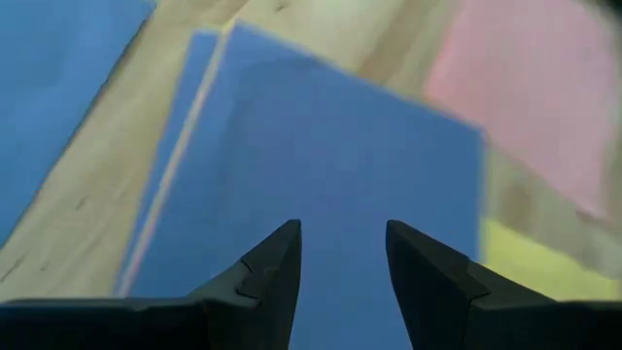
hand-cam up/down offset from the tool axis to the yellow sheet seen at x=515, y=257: 9.6 cm down
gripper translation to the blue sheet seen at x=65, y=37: 15.6 cm to the left, 7.0 cm up, 10.2 cm forward
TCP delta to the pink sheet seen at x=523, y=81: 21.0 cm to the right, 3.9 cm up, 24.7 cm forward
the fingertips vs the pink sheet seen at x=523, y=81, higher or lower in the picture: lower
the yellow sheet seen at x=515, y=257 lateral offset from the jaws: 15.8 cm to the right
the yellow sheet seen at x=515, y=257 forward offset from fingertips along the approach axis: 12.6 cm
